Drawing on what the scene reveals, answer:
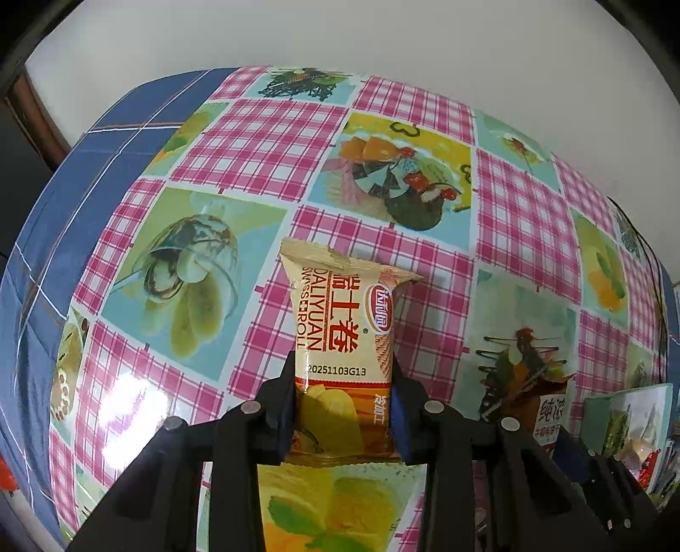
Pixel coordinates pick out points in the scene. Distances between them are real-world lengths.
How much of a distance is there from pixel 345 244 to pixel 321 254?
0.160 feet

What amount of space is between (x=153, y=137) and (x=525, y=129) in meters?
0.437

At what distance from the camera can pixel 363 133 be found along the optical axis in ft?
0.617

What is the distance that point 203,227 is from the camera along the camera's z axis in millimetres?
157

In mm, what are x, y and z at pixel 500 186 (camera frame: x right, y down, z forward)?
(138, -90, 180)

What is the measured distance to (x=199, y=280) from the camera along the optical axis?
0.146m

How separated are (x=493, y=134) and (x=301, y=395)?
11.64 inches

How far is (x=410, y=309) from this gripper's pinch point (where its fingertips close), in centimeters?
5.1

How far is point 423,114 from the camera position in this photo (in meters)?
0.202

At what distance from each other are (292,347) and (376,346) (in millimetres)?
60

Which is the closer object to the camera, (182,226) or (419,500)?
(419,500)

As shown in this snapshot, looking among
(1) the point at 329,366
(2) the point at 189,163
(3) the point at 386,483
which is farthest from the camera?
(2) the point at 189,163

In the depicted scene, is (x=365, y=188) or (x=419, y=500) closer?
(x=419, y=500)

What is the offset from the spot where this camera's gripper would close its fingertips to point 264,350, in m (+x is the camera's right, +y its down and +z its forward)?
(-0.040, -0.003, 0.005)

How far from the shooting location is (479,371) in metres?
0.138

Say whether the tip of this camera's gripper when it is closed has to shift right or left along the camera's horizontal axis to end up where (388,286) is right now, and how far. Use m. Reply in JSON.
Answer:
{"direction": "right", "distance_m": 0.018}

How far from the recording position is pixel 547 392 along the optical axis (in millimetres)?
134

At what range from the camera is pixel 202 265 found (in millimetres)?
149

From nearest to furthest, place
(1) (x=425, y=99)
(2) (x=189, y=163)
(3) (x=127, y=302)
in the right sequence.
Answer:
(3) (x=127, y=302) < (2) (x=189, y=163) < (1) (x=425, y=99)

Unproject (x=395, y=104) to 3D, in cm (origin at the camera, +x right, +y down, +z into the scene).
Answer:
(5.6, -18.5, 20.5)

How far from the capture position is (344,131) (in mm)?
188

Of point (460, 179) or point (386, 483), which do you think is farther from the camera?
point (460, 179)

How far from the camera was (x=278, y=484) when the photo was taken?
111 mm

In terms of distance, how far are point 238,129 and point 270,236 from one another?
0.414ft

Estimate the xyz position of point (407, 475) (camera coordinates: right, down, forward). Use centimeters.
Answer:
(3.8, 10.3, 11.6)

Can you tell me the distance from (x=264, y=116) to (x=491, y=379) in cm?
27.8

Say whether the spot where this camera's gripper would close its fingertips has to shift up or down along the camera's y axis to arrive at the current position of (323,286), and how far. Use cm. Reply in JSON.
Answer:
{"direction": "up", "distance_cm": 3.7}
